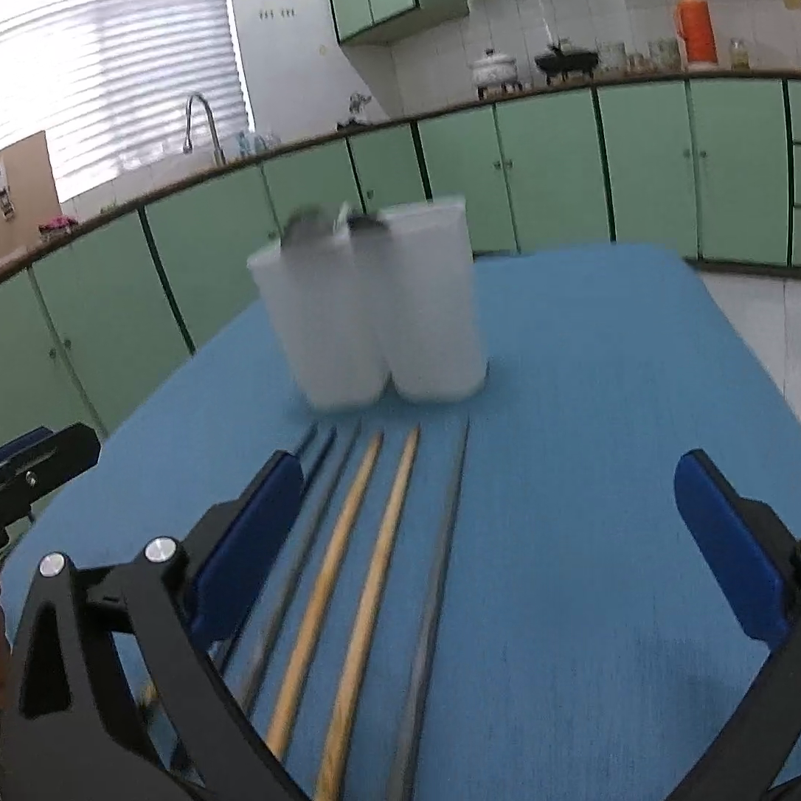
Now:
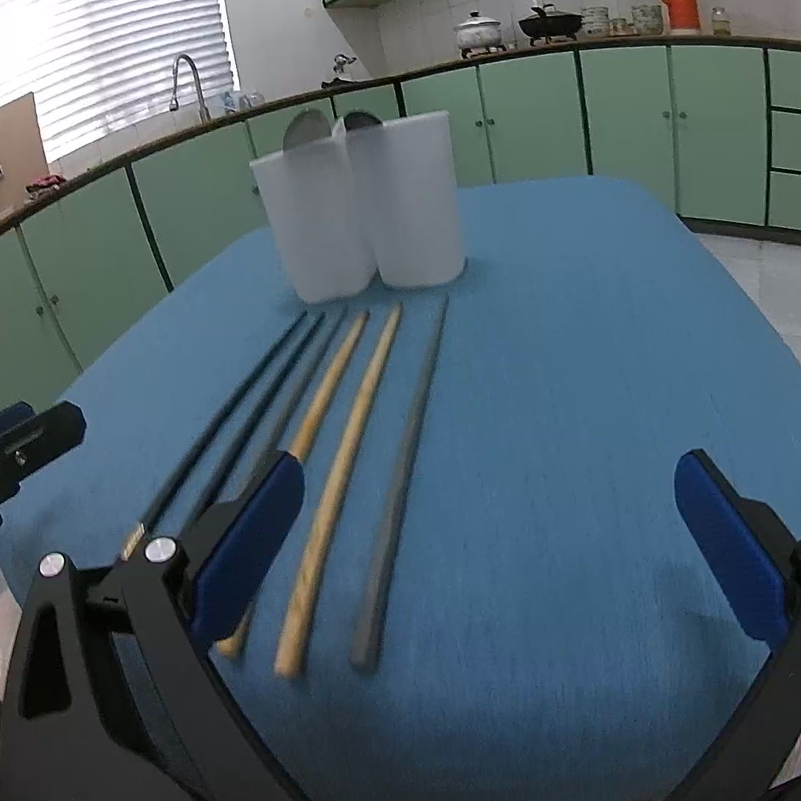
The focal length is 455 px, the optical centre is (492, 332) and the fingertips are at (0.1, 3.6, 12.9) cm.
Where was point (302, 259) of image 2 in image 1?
[309, 366]
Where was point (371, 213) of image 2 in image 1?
[381, 323]
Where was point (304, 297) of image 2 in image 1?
[314, 401]
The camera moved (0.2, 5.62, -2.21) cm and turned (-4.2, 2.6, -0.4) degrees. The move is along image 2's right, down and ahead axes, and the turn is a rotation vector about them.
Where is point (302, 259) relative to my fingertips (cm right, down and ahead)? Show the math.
In image 1: (309, 366)
Lens distortion: too large to triangulate
Depth ≈ 32.3 cm
Right of the camera ≈ -14.5 cm
Down from the camera ≈ -5.6 cm
From the fingertips = (right, down, depth) - fingertips = (-14.5, -5.6, 32.3) - (0.1, 3.6, 12.9) = (-14.6, -9.2, 19.4) cm
Would closing now pinch that exact spot? no
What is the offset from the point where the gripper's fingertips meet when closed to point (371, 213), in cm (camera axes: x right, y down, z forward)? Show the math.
In image 1: (381, 323)
Lens distortion: too large to triangulate
Depth ≈ 30.7 cm
Right of the camera ≈ -8.6 cm
Down from the camera ≈ -8.5 cm
From the fingertips = (right, down, depth) - fingertips = (-8.6, -8.5, 30.7) - (0.1, 3.6, 12.9) = (-8.7, -12.1, 17.8) cm
Would closing now pinch that exact spot? no
